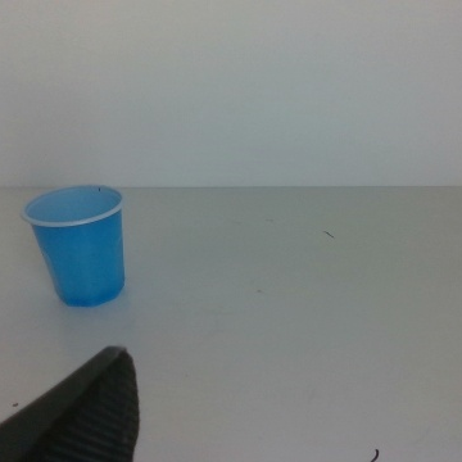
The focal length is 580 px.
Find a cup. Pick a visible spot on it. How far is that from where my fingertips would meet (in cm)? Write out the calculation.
Where the fingertips would meet: pixel (312, 390), depth: about 11.9 cm
Cup: pixel (89, 230), depth: about 40.5 cm
Ahead = object depth - fingertip depth = 40.5 - 11.9 = 28.6 cm
Right of the fingertips: about -13.8 cm
Down from the fingertips: about -3.5 cm
Distance = sqrt(ahead^2 + right^2 + down^2) = sqrt(28.6^2 + (-13.8)^2 + (-3.5)^2) = 31.9 cm
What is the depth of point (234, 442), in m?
0.32
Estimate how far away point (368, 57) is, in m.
0.58
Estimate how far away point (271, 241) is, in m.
0.53
